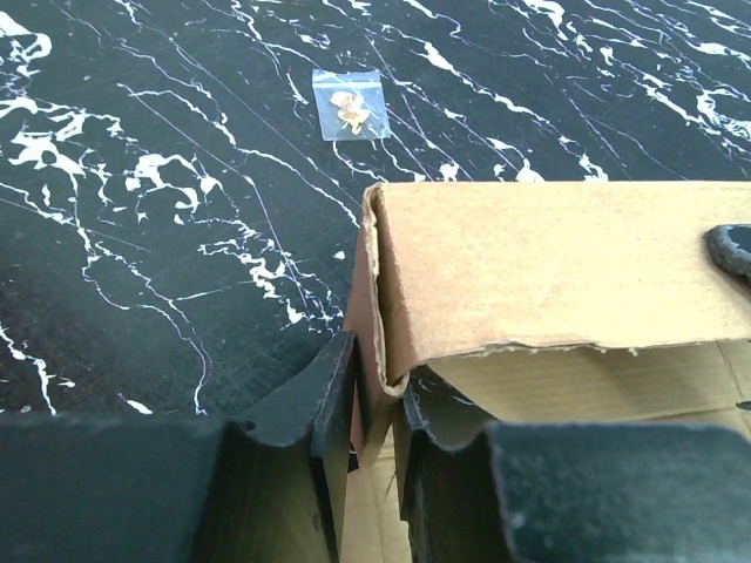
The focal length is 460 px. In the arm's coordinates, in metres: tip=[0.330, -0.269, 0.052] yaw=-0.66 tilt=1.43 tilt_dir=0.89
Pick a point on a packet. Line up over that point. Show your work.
Packet: pixel (350, 102)
Going straight down, the gripper lands at: (371, 344)
Gap right in the picture ≈ -0.011 m
Gap up in the picture ≈ 0.165 m
Picture right, in the arm's axes = (cos(yaw), sin(yaw)) = (cos(-0.66), sin(-0.66)) = (0.790, -0.613)
Picture up, in the arm's axes = (-sin(yaw), cos(yaw)) = (0.613, 0.790)
Move = gap right * picture right + gap up * picture up = -0.011 * (0.790, -0.613) + 0.165 * (0.613, 0.790) = (0.092, 0.137) m
New position = tip + move = (0.330, -0.269) + (0.092, 0.137) = (0.422, -0.132) m
Distance to move = sqrt(0.092^2 + 0.137^2) = 0.165 m
Already lined up (within 0.02 m)? 0.165 >= 0.02, so no
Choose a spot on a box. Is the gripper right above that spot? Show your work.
Box: pixel (565, 302)
Going straight down, the gripper lands at: (371, 344)
Gap right in the picture ≈ 0.035 m
Gap up in the picture ≈ -0.012 m (measured in the arm's xy plane; from this camera angle, the point appears above the landing spot)
Picture right, in the arm's axes = (cos(yaw), sin(yaw)) = (cos(-0.66), sin(-0.66)) = (0.790, -0.613)
Picture up, in the arm's axes = (-sin(yaw), cos(yaw)) = (0.613, 0.790)
Move = gap right * picture right + gap up * picture up = 0.035 * (0.790, -0.613) + (-0.012) * (0.613, 0.790) = (0.020, -0.031) m
New position = tip + move = (0.330, -0.269) + (0.020, -0.031) = (0.350, -0.300) m
Distance to move = sqrt(0.020^2 + (-0.031)^2) = 0.037 m
Lined up (within 0.02 m)? 0.037 >= 0.02, so no
